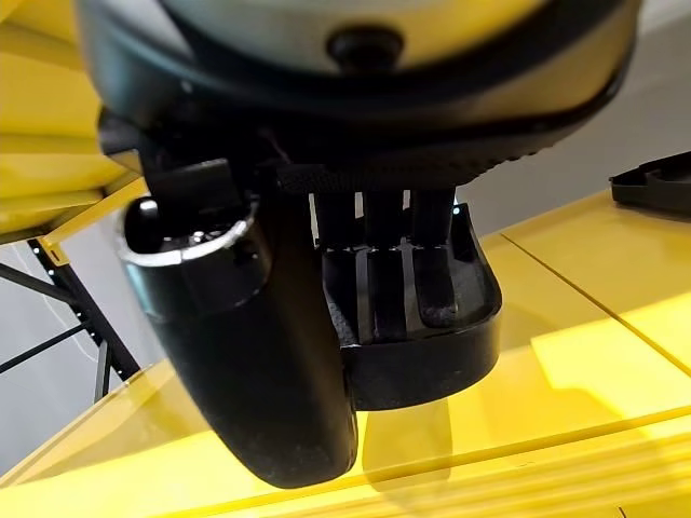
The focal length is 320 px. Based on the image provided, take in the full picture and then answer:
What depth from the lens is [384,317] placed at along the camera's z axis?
103 millimetres

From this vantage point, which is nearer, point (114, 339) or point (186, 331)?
point (186, 331)

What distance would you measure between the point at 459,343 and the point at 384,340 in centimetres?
2.3

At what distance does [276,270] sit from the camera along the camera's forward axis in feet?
0.207

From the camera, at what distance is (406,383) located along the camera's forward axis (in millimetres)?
101

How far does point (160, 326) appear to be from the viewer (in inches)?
2.45

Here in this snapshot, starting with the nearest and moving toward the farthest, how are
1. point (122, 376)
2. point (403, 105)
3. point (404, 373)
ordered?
1. point (403, 105)
2. point (404, 373)
3. point (122, 376)

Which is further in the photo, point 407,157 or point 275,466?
point 275,466

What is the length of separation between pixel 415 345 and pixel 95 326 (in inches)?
35.96

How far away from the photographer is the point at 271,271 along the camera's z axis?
6.2 cm

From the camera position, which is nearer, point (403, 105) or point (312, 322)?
point (403, 105)

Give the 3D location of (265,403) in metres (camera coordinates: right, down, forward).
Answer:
(-0.018, 0.030, 0.073)

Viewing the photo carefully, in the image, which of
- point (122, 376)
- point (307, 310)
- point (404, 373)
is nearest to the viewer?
point (307, 310)

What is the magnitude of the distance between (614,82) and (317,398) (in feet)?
0.271

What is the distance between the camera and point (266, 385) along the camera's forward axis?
7.1 centimetres

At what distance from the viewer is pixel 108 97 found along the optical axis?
0.181 feet

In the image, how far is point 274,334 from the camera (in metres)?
0.066

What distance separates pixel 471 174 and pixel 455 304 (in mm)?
49

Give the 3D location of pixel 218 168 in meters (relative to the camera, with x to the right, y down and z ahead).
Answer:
(-0.022, -0.018, 0.058)

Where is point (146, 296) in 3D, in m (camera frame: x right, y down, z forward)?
(-0.036, 0.005, 0.059)

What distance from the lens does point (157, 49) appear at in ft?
0.151

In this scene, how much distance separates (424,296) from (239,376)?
0.066 metres
